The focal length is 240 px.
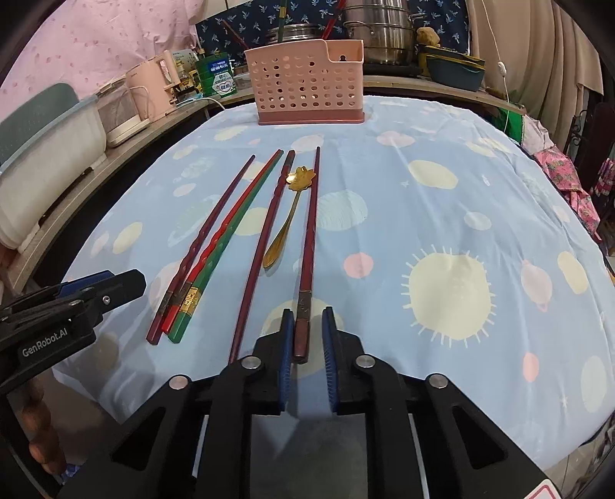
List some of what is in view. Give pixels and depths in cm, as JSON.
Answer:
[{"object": "pink holder", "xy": [308, 83], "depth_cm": 29.5}, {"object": "gold spoon", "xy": [288, 215], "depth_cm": 18.9}]

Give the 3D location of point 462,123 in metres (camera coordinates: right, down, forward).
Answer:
(0.291, -0.255, 0.327)

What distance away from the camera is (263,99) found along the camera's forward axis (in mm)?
339

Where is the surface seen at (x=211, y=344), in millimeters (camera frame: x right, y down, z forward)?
(-57, 50, 125)

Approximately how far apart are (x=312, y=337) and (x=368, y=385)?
5.6 centimetres

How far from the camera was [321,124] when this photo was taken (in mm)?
321

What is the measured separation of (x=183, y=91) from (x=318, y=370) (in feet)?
3.742

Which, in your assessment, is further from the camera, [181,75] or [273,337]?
[181,75]

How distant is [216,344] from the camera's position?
0.408ft

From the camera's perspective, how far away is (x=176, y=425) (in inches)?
1.80

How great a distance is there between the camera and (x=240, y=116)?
0.426 metres

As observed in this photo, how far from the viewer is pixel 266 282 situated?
0.149 meters

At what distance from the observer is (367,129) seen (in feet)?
0.965

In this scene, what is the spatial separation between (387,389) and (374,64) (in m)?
0.976

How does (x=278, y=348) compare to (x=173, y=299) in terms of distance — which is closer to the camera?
(x=278, y=348)

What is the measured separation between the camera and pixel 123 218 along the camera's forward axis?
0.786 feet

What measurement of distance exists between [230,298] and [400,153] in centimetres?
22.8

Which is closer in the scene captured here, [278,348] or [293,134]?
[278,348]
